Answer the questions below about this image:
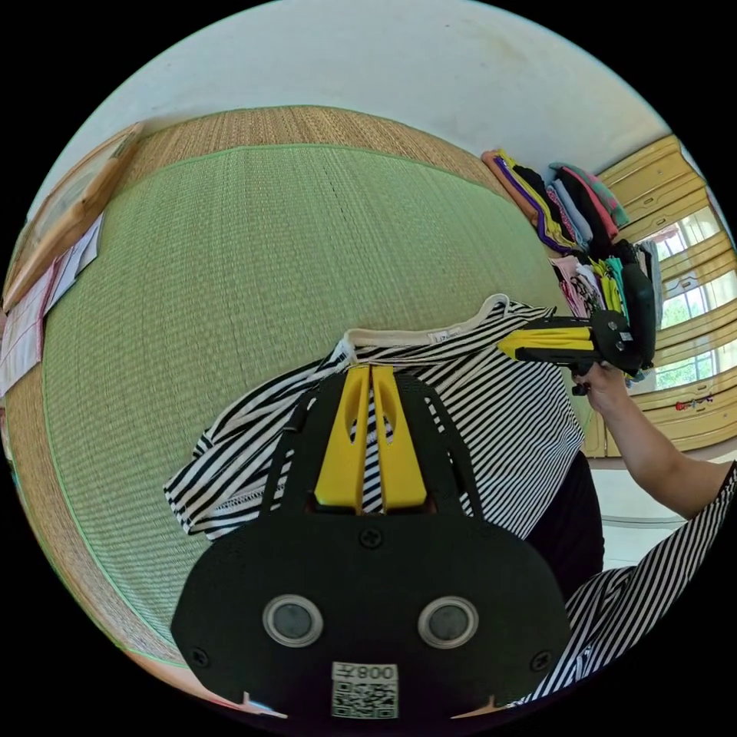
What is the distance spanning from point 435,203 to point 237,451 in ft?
1.654

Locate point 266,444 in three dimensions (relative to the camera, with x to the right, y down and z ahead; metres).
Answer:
(-0.091, 0.060, 0.171)

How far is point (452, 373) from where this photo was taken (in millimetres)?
262

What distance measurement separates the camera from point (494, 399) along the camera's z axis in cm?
28.1

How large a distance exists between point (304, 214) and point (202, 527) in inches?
14.47

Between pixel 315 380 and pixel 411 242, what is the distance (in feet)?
0.826

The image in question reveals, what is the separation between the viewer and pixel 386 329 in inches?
9.66

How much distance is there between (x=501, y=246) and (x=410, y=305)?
1.188ft

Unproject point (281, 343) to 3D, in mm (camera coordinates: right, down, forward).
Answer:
(-87, -31, 199)

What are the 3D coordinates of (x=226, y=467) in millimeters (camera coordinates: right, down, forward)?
(-125, 80, 152)

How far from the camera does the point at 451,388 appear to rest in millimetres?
257

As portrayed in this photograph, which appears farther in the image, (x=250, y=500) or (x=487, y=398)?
(x=487, y=398)

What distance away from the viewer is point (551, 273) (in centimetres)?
53.1

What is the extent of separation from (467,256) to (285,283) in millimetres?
317

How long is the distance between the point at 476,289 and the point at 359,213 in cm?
22.3

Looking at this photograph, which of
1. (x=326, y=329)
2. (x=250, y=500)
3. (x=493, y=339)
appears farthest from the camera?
(x=493, y=339)

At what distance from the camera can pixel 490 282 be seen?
345 millimetres

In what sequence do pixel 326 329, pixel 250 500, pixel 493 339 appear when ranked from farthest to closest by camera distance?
pixel 493 339 > pixel 326 329 > pixel 250 500

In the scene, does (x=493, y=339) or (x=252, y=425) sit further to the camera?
(x=493, y=339)

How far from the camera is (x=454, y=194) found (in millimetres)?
374

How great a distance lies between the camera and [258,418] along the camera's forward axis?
0.568 feet

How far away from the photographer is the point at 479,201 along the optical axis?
0.416m
